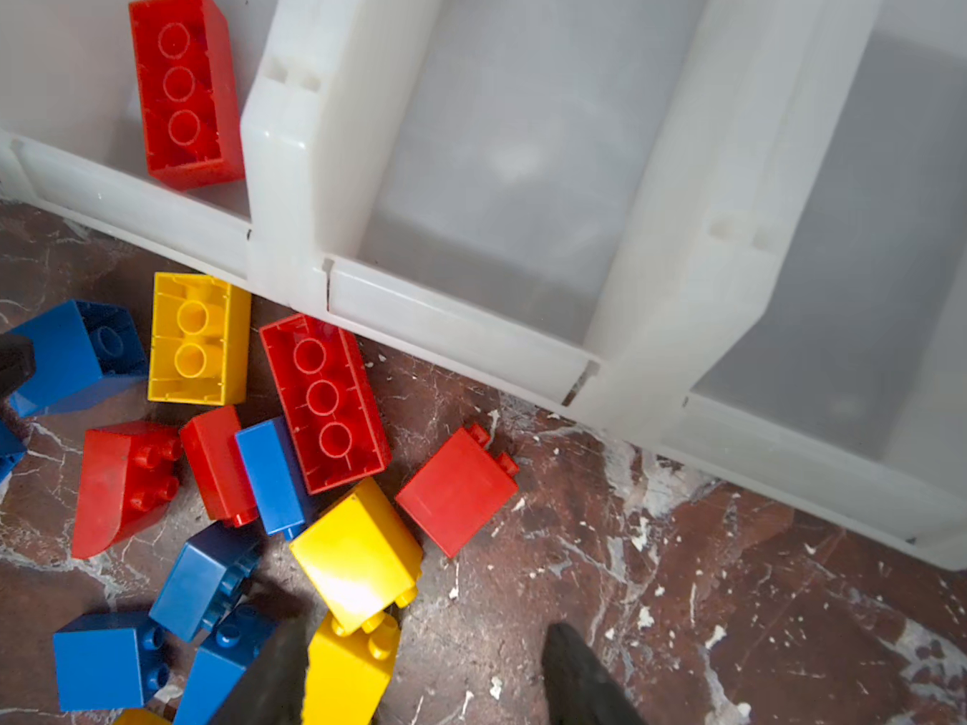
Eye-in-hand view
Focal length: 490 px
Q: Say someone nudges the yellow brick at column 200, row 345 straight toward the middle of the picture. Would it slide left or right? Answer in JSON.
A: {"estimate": "right"}
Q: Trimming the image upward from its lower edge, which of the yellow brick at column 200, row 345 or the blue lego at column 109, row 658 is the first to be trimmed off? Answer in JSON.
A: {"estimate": "the blue lego"}
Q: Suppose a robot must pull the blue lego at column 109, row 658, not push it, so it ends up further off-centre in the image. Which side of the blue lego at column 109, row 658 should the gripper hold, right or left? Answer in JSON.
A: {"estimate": "left"}
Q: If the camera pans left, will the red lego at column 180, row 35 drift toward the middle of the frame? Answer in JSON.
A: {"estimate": "yes"}
